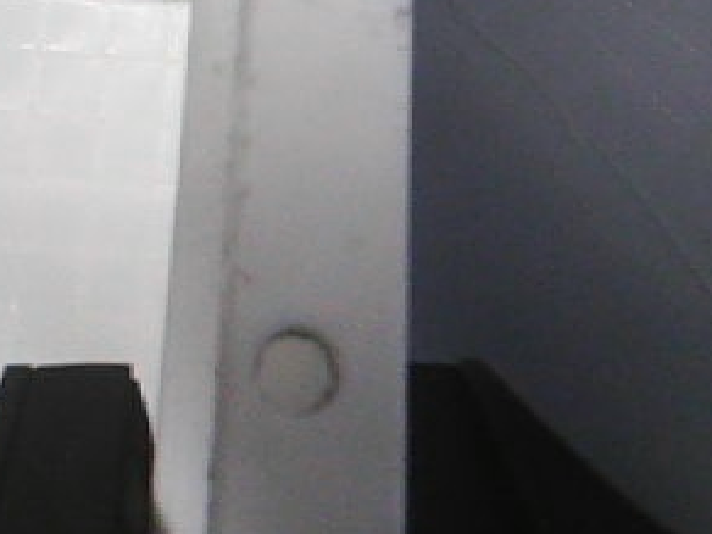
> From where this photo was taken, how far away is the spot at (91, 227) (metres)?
Maybe 0.308 metres.
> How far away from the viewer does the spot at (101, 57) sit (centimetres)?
It's roughly 31.6 centimetres from the lens.
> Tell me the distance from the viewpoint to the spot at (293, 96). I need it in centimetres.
Close to 9.3 centimetres.
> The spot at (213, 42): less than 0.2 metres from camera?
yep
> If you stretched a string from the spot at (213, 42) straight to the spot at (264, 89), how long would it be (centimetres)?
It's about 0.7 centimetres.
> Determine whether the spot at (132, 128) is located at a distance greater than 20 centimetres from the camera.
yep
